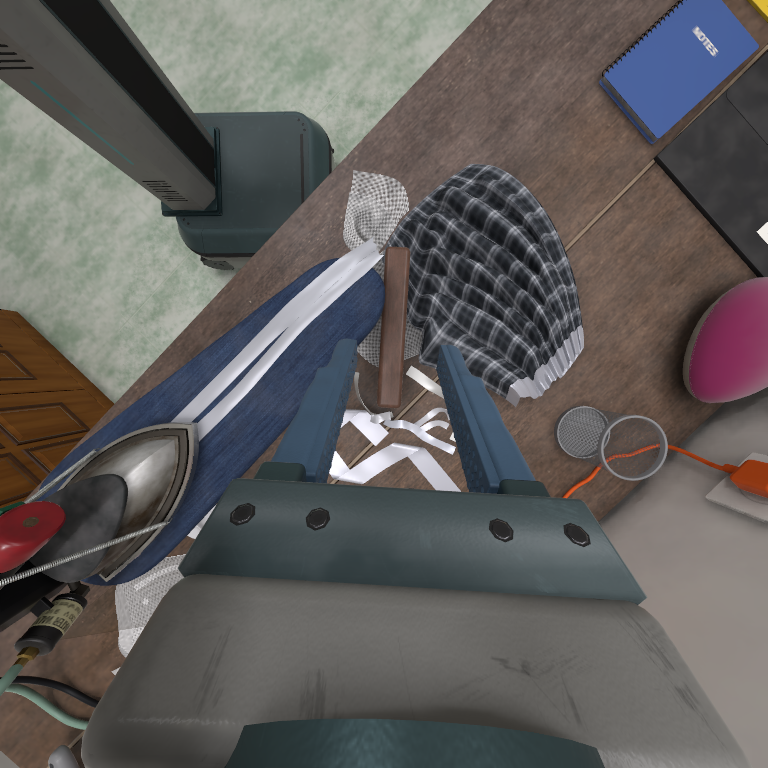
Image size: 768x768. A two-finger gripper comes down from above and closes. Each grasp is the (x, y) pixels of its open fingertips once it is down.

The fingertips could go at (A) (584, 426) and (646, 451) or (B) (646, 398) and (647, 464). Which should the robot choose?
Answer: A

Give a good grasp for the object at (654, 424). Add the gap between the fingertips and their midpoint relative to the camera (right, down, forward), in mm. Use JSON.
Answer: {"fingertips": [[602, 473], [624, 410]], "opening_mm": 90, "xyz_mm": [309, 78, 369]}

